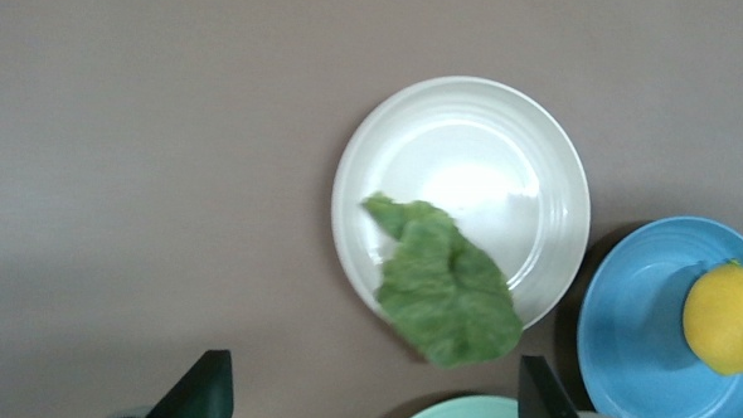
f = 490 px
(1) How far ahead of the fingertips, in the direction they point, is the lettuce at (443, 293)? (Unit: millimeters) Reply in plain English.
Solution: The approach-axis offset between the TCP and the lettuce at (443, 293) is 183 millimeters.
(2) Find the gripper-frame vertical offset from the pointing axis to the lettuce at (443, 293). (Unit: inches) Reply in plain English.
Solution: The up/down move of the end effector in its own frame that lines it up with the lettuce at (443, 293) is 1.0 inches down.
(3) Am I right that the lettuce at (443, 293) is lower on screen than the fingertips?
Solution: No.
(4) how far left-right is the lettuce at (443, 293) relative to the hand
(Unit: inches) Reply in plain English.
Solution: The left/right displacement of the lettuce at (443, 293) relative to the tool tip is 1.4 inches right.
